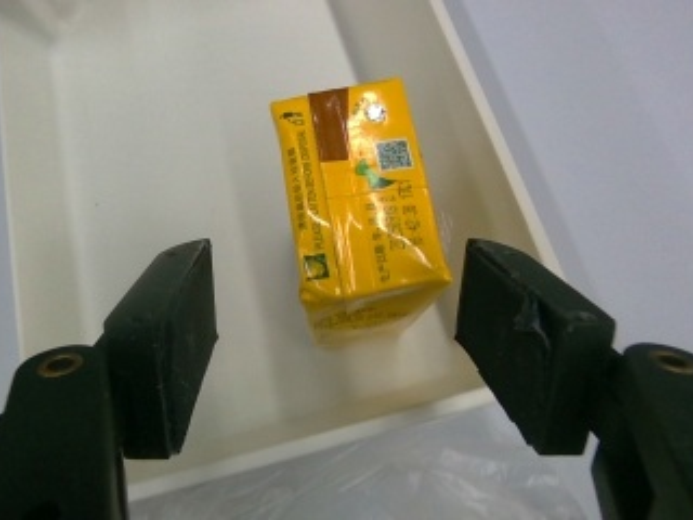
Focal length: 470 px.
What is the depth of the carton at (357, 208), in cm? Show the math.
Physical span ≈ 3.9 cm
Opposite edges: (290, 225), (429, 191)
Span in pixels = √((429 − 290)² + (225 − 191)²) = 143 px
Distance = focal length × physical span ÷ span in pixels = 470 × 3.9 ÷ 143 = 12.8 cm
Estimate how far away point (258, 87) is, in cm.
26.8
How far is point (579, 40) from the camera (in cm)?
26.8
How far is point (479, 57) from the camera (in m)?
0.27
